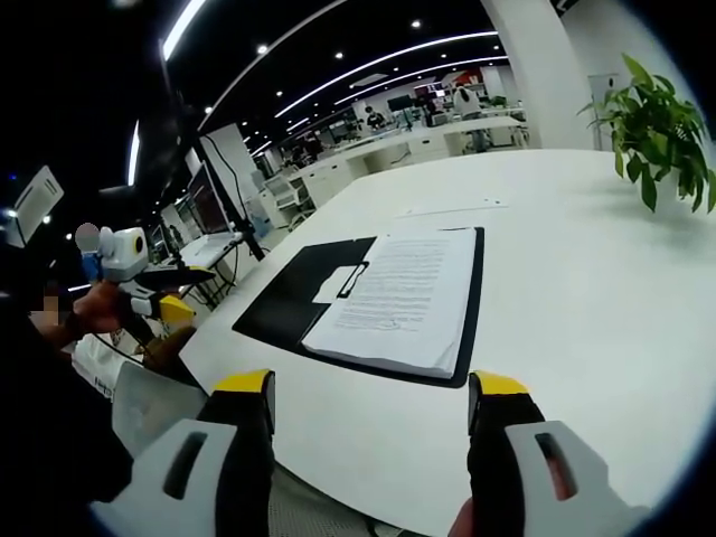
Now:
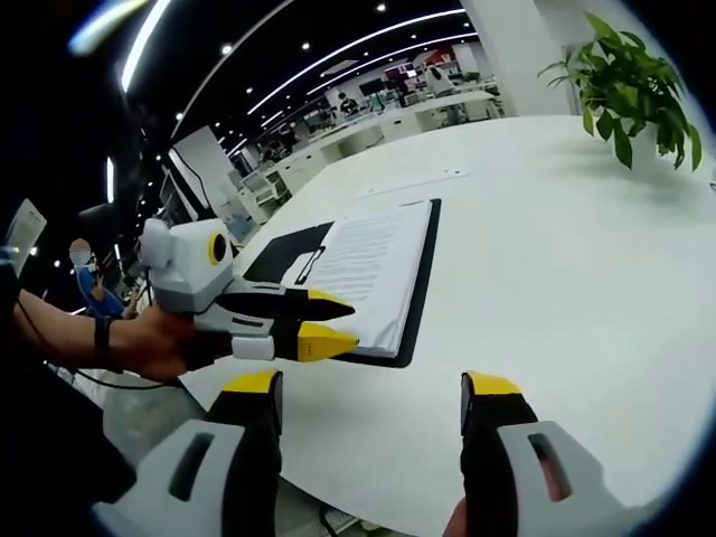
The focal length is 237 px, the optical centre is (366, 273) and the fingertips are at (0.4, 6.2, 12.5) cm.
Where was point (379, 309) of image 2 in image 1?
[436, 332]
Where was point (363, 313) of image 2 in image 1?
[420, 334]
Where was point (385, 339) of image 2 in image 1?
[444, 361]
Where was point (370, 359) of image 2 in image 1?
[427, 379]
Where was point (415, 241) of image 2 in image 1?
[465, 267]
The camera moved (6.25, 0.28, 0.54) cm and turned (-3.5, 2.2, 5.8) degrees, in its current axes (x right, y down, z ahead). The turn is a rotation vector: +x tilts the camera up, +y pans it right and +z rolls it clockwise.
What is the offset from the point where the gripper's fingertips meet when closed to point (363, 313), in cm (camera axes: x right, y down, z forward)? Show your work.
Match in image 1: (420, 334)
Lens distortion: small
With the camera's turn undone = (420, 334) rotated by (3.5, -2.2, -5.8) degrees = (415, 313)
Shift in x = 415 − 363 = 52 px
Pixels from centre = 415 − 366 = 49 px
Depth = (focal length × move right − pixels from centre × move ahead) ÷ shift = (237 × 6.25 − 49 × 0.54) ÷ 52 = (1481.25 − 26.46) ÷ 52 = 1454.79 ÷ 52 = 28.0 cm
Right of the camera = (x − centre x) × depth ÷ focal length = (363 − 366) × 28.0 ÷ 237 = -0.4 cm
Down from the camera = (y − centre y) × depth ÷ focal length = (313 − 273) × 28.0 ÷ 237 = 4.7 cm
From the fingertips = (right, down, depth) − fingertips = (-0.4, 4.7, 28.0) − (0.4, 6.2, 12.5) = (-0.8, -1.5, 15.5) cm
Between the fingers? no
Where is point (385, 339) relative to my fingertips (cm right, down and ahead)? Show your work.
Match in image 1: (444, 361)
Lens distortion: too large to triangulate
Depth by eye ≈ 23.3 cm
Right of the camera = (x − centre x) × depth ÷ focal length = (385 − 366) × 23.3 ÷ 237 = 1.9 cm
Down from the camera = (y − centre y) × depth ÷ focal length = (339 − 273) × 23.3 ÷ 237 = 6.5 cm
From the fingertips = (right, down, depth) − fingertips = (1.9, 6.5, 23.3) − (0.4, 6.2, 12.5) = (1.5, 0.3, 10.8) cm
Between the fingers? no
